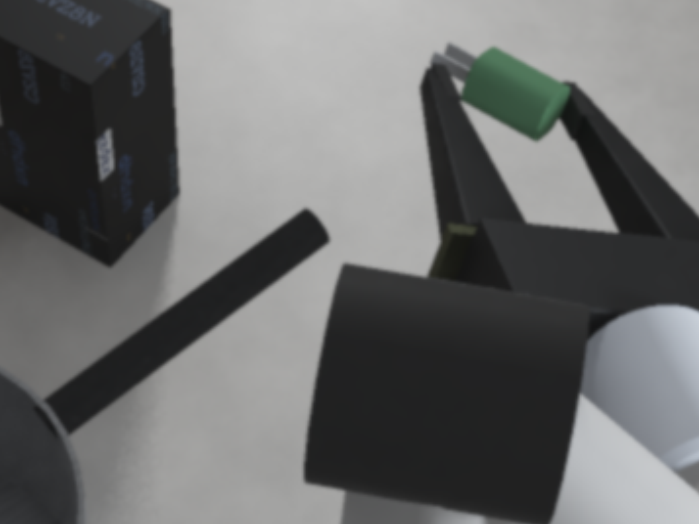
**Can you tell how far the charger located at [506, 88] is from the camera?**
68.4 cm

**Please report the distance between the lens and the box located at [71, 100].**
90.7 cm

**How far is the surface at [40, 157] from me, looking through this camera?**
96.8 cm

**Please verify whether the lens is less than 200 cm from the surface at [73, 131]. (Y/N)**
Y

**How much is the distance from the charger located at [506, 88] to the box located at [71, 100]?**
30.8 cm

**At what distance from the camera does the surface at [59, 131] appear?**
93.6 cm

